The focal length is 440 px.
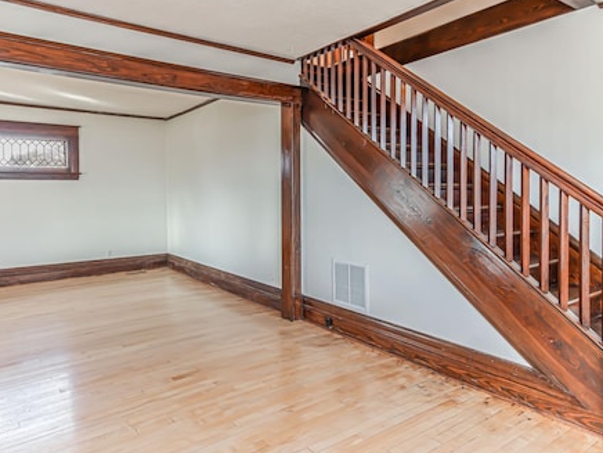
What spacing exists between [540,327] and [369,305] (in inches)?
50.3

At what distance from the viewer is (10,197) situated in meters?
5.35

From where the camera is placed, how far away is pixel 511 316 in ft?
8.89

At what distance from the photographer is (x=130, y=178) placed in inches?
250

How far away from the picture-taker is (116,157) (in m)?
6.20

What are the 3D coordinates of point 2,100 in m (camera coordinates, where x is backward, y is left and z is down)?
(-5.09, 3.80, -1.59)

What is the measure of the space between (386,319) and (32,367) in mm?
2601

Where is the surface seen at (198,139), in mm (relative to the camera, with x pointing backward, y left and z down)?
(-5882, 1434, -1207)

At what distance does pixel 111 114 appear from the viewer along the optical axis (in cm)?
605

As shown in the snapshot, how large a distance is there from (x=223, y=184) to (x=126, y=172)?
1917 millimetres

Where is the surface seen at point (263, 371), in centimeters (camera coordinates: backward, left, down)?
(-302, 27, 98)

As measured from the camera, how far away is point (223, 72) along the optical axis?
3.54m

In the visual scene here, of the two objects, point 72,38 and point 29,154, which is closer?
point 72,38

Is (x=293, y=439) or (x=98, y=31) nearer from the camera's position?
(x=293, y=439)

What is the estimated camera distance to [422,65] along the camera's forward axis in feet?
13.1

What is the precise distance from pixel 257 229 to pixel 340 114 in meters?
1.70

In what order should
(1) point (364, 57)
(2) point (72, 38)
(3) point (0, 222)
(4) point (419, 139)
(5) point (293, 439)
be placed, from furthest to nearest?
(3) point (0, 222)
(4) point (419, 139)
(1) point (364, 57)
(2) point (72, 38)
(5) point (293, 439)

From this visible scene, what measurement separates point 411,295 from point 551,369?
38.2 inches

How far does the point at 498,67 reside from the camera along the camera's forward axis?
136 inches

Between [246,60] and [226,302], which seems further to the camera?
[226,302]

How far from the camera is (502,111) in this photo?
344 cm

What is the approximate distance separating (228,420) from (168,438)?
1.11ft

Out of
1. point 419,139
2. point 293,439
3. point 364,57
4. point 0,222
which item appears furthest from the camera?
point 0,222
